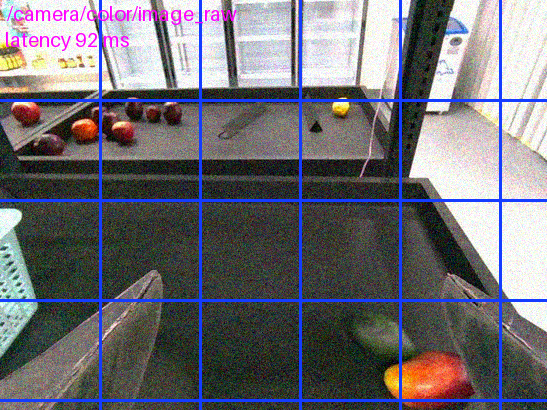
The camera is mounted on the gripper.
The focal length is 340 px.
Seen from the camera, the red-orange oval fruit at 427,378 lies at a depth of 43.0 cm.
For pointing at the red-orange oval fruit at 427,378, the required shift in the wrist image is down.
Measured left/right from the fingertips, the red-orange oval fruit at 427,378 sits 18.7 cm right.
